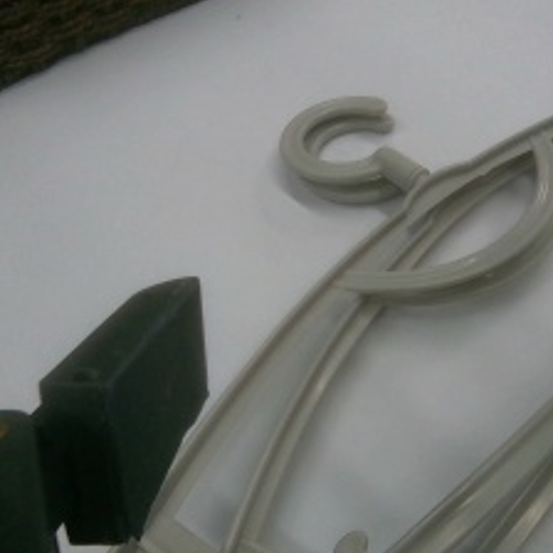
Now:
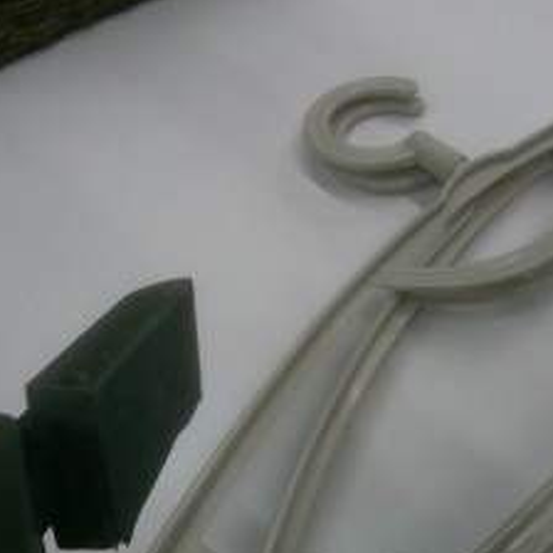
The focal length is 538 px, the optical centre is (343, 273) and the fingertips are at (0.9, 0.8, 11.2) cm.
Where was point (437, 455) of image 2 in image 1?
[396, 441]
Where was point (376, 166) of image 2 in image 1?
[346, 180]
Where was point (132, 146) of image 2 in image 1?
[121, 164]
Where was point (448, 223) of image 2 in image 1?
[411, 230]
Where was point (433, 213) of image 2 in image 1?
[395, 222]
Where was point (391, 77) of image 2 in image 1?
[362, 97]
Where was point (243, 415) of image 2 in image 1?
[215, 406]
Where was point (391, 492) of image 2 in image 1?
[351, 475]
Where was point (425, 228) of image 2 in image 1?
[388, 235]
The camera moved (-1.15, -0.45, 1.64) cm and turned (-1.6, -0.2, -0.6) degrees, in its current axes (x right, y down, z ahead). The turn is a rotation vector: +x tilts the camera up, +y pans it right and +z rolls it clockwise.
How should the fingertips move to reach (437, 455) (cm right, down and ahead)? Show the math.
In image 1: (396, 441)
Lens distortion: small
Corrected for the turn = (396, 441) rotated by (1.6, 0.2, 0.6) degrees = (396, 425)
Parallax in x = 396 − 437 = -41 px
Pixels from centre = 396 − 343 = 53 px
Depth = (focal length × move right − pixels from centre × move ahead) ÷ parallax = (538 × (-1.15) − 53 × 1.64) ÷ (-41) = (-618.7 − 86.92) ÷ (-41) = -705.62 ÷ (-41) = 17.2 cm
Right of the camera = (x − centre x) × depth ÷ focal length = (437 − 343) × 17.2 ÷ 538 = 3.0 cm
Down from the camera = (y − centre y) × depth ÷ focal length = (455 − 273) × 17.2 ÷ 538 = 5.8 cm
Offset = (right, down, depth) − fingertips = (3.0, 5.8, 17.2) − (0.9, 0.8, 11.2) = (2.1, 5.0, 6.0) cm
Between the fingers? no
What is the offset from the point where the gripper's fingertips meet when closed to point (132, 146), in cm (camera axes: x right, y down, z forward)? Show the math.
In image 1: (121, 164)
Lens distortion: small
Corrected for the turn = (121, 164) rotated by (1.6, 0.2, 0.6) degrees = (123, 146)
Parallax in x = 123 − 132 = -9 px, too small to triangulate
Depth ≈ 25.3 cm
Right of the camera = (x − centre x) × depth ÷ focal length = (132 − 343) × 25.3 ÷ 538 = -9.9 cm
Down from the camera = (y − centre y) × depth ÷ focal length = (146 − 273) × 25.3 ÷ 538 = -6.0 cm
Offset = (right, down, depth) − fingertips = (-9.9, -6.0, 25.3) − (0.9, 0.8, 11.2) = (-10.8, -6.8, 14.1) cm
Between the fingers? no
